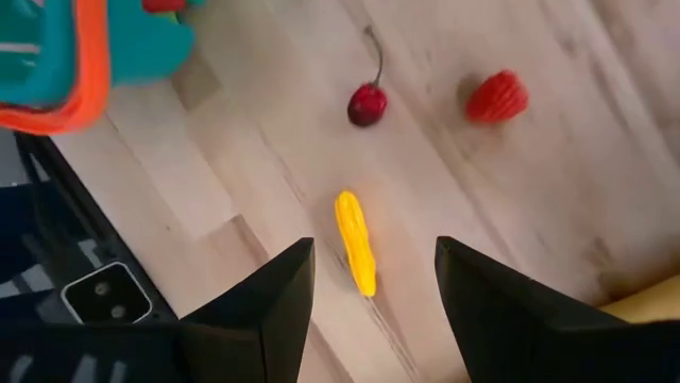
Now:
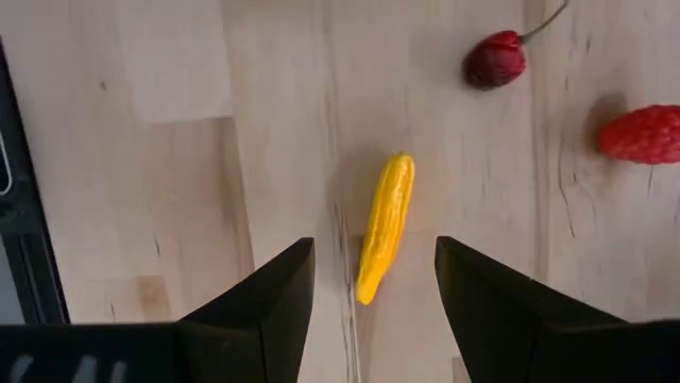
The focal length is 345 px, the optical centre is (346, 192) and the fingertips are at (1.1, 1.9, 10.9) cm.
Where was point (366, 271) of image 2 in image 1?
[357, 275]
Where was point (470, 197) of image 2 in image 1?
[405, 195]
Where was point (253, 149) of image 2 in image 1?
[260, 227]
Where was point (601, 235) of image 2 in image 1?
[515, 178]
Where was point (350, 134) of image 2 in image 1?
[309, 192]
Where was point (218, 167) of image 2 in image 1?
[246, 247]
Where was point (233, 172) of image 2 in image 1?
[256, 246]
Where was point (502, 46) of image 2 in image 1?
[364, 96]
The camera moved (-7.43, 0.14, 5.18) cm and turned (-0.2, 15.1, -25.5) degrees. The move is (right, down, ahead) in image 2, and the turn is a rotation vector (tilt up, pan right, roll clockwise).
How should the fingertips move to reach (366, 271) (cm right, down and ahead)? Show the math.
Same point in image 1: (357, 275)
Lens distortion: small
With the camera's turn undone = (357, 275) rotated by (0.2, -15.1, 25.5) degrees = (229, 253)
Shift in x = 229 − 366 = -137 px
Pixels from centre = 229 − 346 = -117 px
Depth = (focal length × move right − pixels from centre × move ahead) / shift = (345 × (-7.43) − (-117) × 5.18) / (-137) = (-2563.35 − (-606.06)) / (-137) = -1957.29 / (-137) = 14.3 cm
Right of the camera = (x − centre x) × depth / focal length = (366 − 346) × 14.3 / 345 = 0.8 cm
Down from the camera = (y − centre y) × depth / focal length = (271 − 192) × 14.3 / 345 = 3.3 cm
From the fingertips = (right, down, depth) − fingertips = (0.8, 3.3, 14.3) − (1.1, 1.9, 10.9) = (-0.3, 1.4, 3.4) cm
Is that point where the fingertips would close? no
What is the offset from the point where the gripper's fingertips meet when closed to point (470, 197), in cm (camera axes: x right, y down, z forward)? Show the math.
Same point in image 1: (405, 195)
Lens distortion: small
With the camera's turn undone = (405, 195) rotated by (0.2, -15.1, 25.5) degrees = (310, 199)
Shift in x = 310 − 470 = -160 px
Pixels from centre = 310 − 346 = -36 px
Depth = (focal length × move right − pixels from centre × move ahead) / shift = (345 × (-7.43) − (-36) × 5.18) / (-160) = (-2563.35 − (-186.48)) / (-160) = -2376.87 / (-160) = 14.9 cm
Right of the camera = (x − centre x) × depth / focal length = (470 − 346) × 14.9 / 345 = 5.4 cm
Down from the camera = (y − centre y) × depth / focal length = (197 − 192) × 14.9 / 345 = 0.2 cm
From the fingertips = (right, down, depth) − fingertips = (5.4, 0.2, 14.9) − (1.1, 1.9, 10.9) = (4.3, -1.7, 4.0) cm
Is that point where the fingertips would close? no
